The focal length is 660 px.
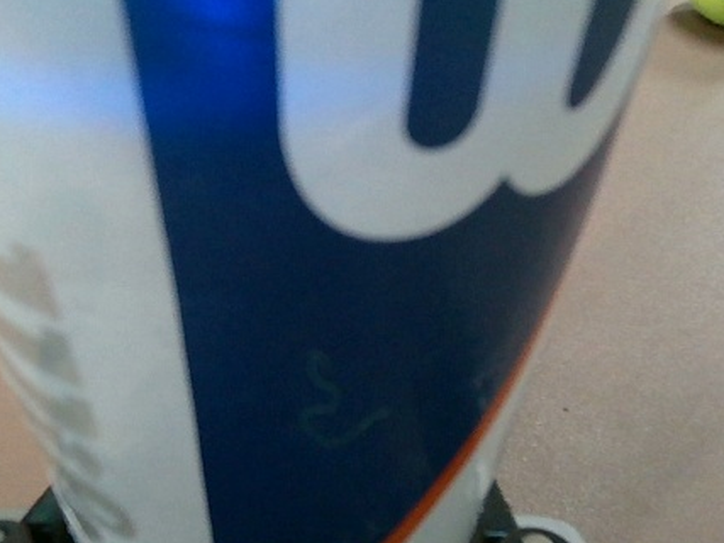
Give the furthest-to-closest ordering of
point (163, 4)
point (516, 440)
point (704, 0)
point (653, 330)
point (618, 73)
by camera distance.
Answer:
point (704, 0)
point (653, 330)
point (516, 440)
point (618, 73)
point (163, 4)

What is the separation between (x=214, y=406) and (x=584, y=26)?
2.42 inches

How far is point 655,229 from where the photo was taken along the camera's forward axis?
298 millimetres

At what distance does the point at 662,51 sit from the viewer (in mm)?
411

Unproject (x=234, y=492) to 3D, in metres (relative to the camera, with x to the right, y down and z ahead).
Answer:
(-0.017, 0.030, 0.088)

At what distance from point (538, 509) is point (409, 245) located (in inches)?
6.32

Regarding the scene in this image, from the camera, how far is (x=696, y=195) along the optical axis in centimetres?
31.6

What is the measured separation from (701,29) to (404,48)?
449 millimetres

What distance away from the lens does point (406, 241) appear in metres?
0.076

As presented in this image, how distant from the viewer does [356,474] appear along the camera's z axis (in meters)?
0.092

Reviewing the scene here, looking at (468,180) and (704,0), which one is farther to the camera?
(704,0)

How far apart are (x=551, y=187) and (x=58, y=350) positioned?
2.52 inches

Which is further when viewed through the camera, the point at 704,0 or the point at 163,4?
the point at 704,0

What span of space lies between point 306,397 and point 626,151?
302 millimetres

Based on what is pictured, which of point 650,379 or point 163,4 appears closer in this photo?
point 163,4

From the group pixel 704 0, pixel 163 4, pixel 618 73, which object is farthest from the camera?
pixel 704 0

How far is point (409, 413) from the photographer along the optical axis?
0.297 ft

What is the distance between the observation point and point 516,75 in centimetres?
7.1

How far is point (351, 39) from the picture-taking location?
64mm

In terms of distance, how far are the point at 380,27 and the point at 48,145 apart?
0.035m

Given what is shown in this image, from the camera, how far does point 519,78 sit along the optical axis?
0.072 metres

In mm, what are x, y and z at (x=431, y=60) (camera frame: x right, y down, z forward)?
(7, -22, 67)

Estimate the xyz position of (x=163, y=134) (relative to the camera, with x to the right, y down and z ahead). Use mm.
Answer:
(-20, -14, 64)
